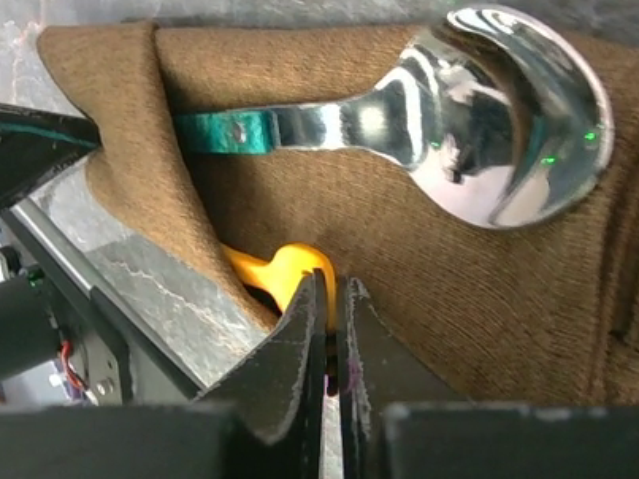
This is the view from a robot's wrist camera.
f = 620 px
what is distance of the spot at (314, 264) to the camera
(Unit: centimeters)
Somewhere near 15.5 centimeters.

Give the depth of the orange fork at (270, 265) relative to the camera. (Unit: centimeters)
I'd estimate 17.1 centimeters.

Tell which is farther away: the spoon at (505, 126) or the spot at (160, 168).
the spot at (160, 168)

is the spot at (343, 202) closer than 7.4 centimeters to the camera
No

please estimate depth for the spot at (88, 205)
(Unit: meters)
Roughly 0.348 meters from the viewpoint.

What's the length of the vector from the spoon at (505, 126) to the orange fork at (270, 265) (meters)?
Just about 0.086 meters.

